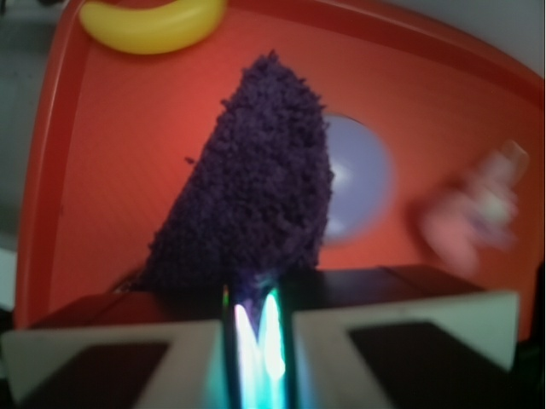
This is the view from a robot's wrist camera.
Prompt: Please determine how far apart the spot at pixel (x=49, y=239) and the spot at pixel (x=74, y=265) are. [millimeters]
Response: I get 21 mm.

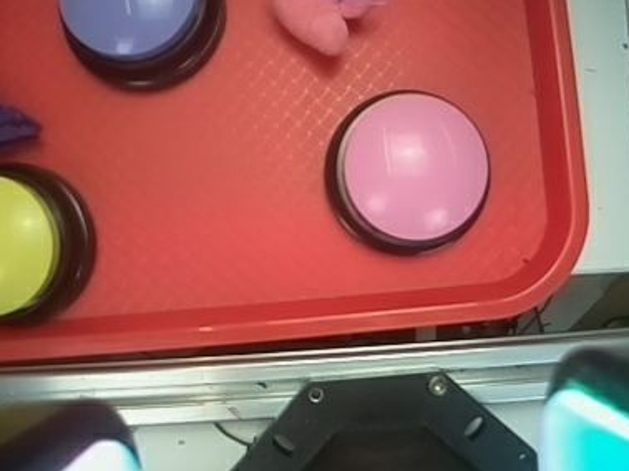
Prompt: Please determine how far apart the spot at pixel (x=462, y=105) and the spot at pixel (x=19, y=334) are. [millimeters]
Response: I get 262 mm.

